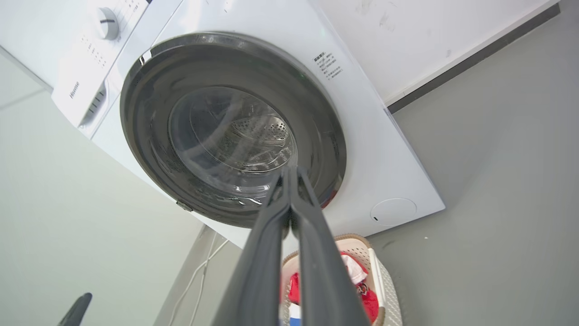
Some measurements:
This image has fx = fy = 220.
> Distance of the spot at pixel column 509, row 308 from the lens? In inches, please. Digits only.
15.0
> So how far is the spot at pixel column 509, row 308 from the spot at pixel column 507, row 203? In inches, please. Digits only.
9.0
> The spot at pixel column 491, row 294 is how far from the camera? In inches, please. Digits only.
16.2
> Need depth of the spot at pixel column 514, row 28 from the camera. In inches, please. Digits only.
30.2
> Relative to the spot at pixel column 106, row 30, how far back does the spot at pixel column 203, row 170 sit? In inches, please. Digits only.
8.6
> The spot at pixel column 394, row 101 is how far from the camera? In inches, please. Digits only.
38.5
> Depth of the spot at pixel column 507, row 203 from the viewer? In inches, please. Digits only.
19.5
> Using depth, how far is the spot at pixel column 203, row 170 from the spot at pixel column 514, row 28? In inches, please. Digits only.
46.6
